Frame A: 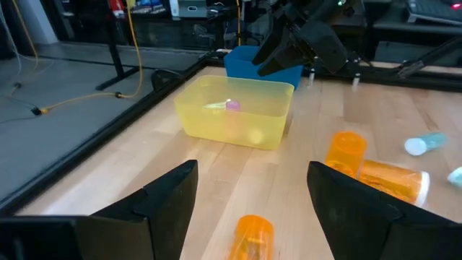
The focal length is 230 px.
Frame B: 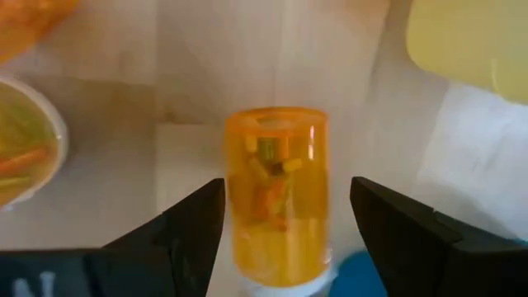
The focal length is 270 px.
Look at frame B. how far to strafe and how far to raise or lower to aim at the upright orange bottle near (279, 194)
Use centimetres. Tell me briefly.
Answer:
0.4 centimetres left and 0.2 centimetres up.
